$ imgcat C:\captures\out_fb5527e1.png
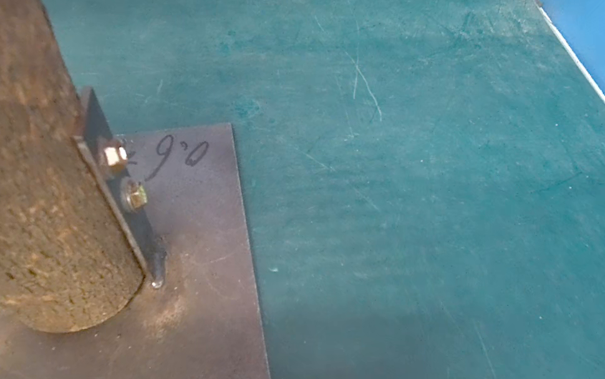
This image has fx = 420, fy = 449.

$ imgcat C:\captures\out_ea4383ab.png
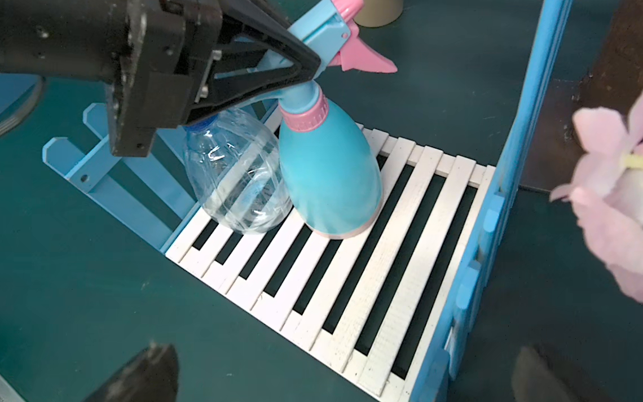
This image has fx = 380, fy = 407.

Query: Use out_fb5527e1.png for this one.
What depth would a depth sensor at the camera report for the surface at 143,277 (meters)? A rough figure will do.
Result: 0.17 m.
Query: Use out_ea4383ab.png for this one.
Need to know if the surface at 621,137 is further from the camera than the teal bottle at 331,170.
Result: No.
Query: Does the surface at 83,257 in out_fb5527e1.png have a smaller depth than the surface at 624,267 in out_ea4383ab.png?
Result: No.
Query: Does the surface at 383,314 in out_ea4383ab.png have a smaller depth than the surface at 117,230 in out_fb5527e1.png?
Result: No.
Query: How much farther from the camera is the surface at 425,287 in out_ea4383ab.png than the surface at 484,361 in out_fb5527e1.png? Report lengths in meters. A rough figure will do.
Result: 0.16 m.
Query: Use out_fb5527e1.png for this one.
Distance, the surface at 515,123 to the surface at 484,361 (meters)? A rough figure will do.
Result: 0.15 m.
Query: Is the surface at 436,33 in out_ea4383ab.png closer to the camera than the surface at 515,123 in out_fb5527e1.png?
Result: No.
